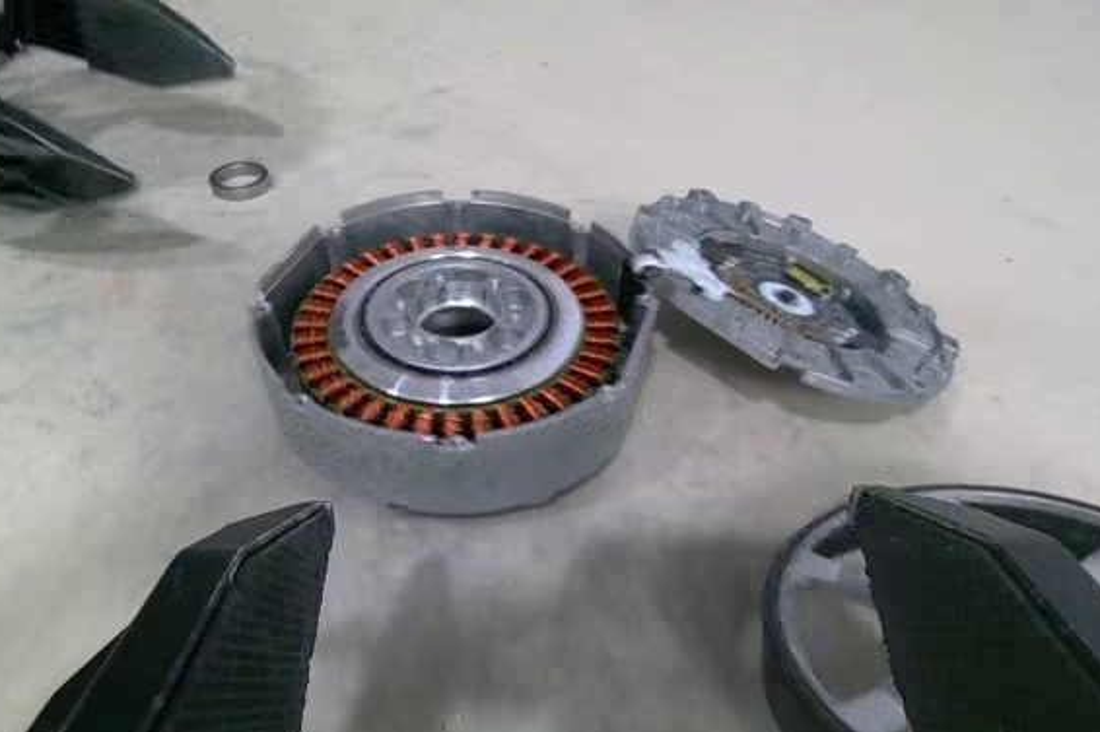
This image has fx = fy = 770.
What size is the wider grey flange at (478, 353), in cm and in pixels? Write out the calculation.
True size ≈ 9.0 cm
Edge pixels: (261, 353), (650, 353)
Apparent size = 650 - 261 = 389 px
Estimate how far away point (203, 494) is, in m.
0.17
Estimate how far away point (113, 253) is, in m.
0.23
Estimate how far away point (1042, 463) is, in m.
0.19
